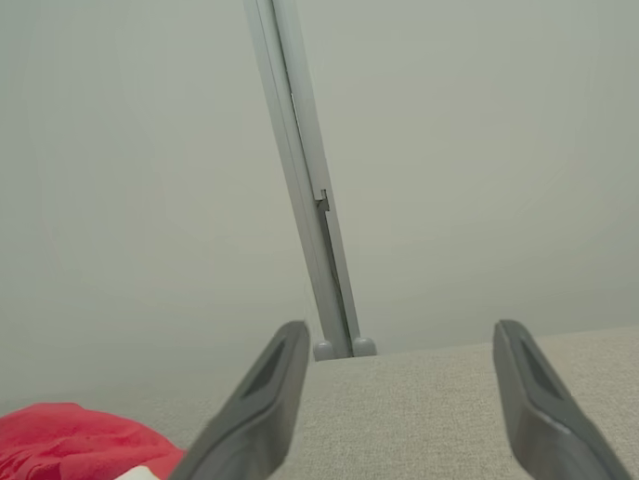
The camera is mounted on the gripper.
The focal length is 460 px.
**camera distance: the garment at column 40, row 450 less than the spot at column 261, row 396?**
nope

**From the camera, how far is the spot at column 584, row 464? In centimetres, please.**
6.1 cm

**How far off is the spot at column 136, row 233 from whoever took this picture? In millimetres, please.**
825 mm

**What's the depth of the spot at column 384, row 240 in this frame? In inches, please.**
29.2 in

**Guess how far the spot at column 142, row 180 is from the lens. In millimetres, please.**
799 mm

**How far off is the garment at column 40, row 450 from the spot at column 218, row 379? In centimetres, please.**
18.6 cm

